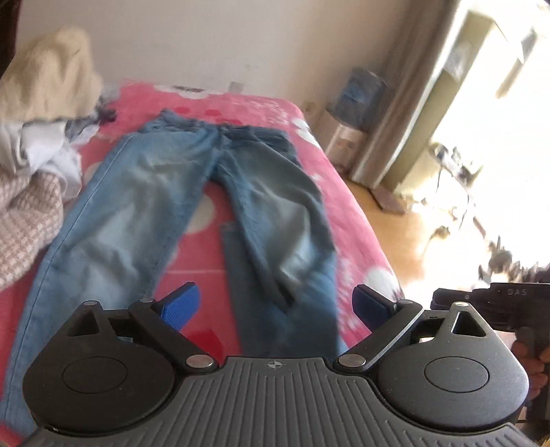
**Question:** From where the camera stands, is point (x=186, y=46) or the jeans at pixel (x=144, y=192) closer?
**Answer:** The jeans at pixel (x=144, y=192), I think.

**Question:** How far does the bed at pixel (x=261, y=103) lie from the point of view of this shot?
**Answer:** It's roughly 31.1 in from the lens.

**Question:** Need to know if point (x=371, y=217) is further from the camera than point (x=197, y=150).
**Answer:** yes

**Question:** In terms of distance to the camera, which is greater: point (x=123, y=60) or point (x=198, y=175)?
**Answer:** Point (x=123, y=60) is the more distant one.

**Question:** How far does the camera sit from point (x=110, y=369)?
**Answer:** That's 1.9 in.

